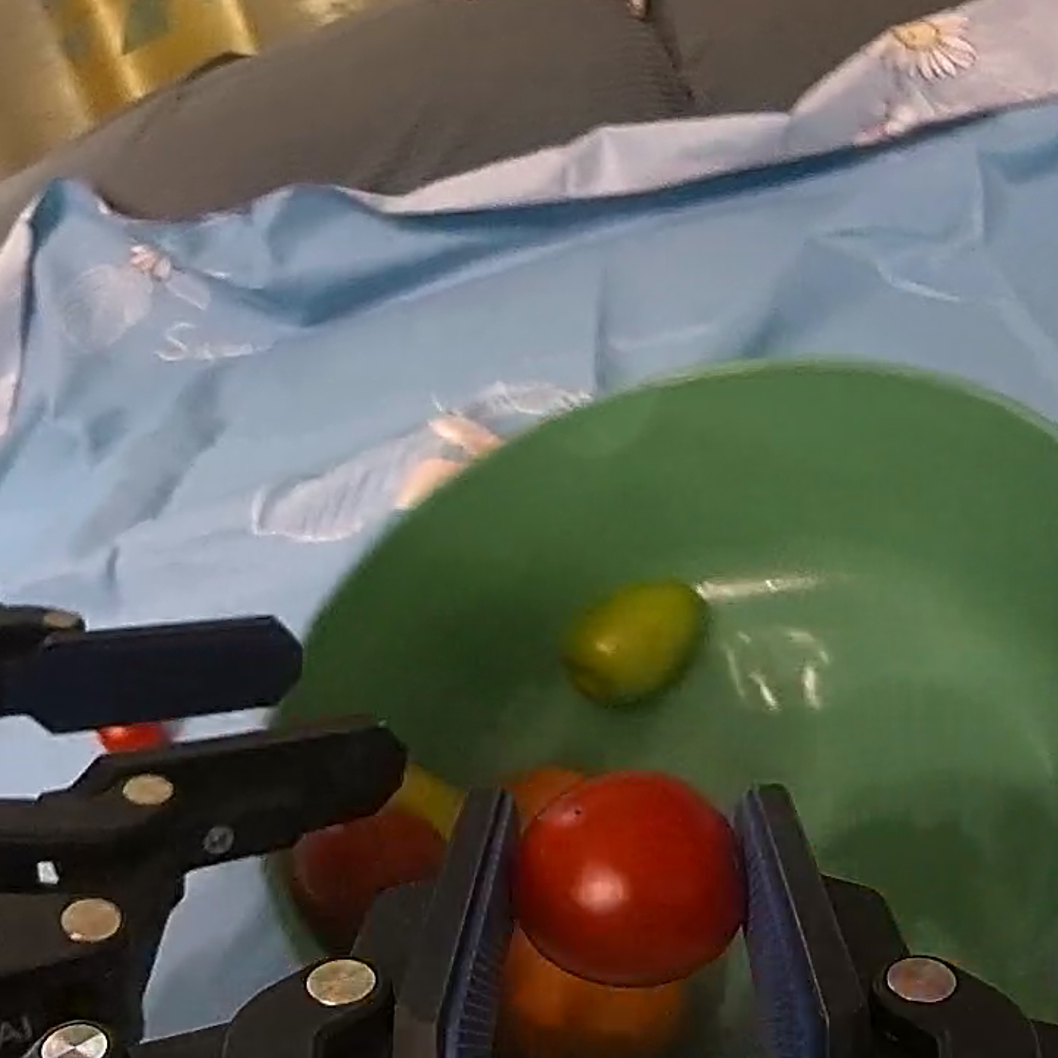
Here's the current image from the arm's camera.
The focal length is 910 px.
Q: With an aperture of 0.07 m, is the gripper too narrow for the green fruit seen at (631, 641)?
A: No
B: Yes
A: A
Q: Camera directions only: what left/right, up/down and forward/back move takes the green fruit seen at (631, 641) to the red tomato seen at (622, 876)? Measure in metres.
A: left 0.00 m; down 0.02 m; back 0.16 m
